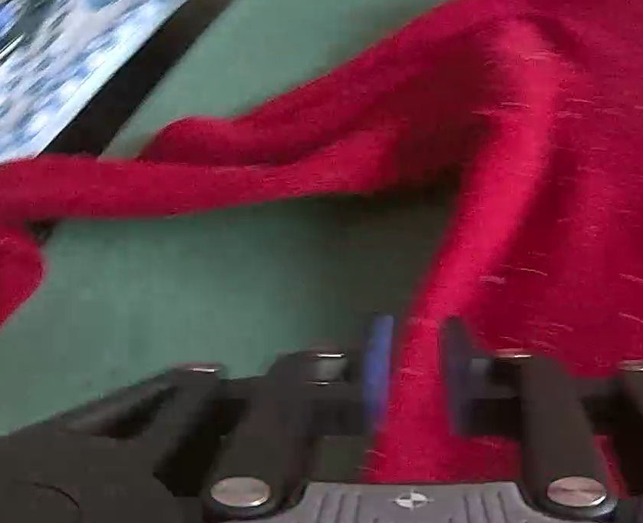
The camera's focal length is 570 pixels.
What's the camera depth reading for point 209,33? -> approximately 455 millimetres
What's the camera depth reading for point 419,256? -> approximately 254 millimetres
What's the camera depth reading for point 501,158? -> approximately 235 millimetres
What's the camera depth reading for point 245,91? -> approximately 379 millimetres
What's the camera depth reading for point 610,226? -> approximately 222 millimetres
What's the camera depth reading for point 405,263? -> approximately 254 millimetres
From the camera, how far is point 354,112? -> approximately 313 millimetres
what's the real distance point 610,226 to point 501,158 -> approximately 57 millimetres
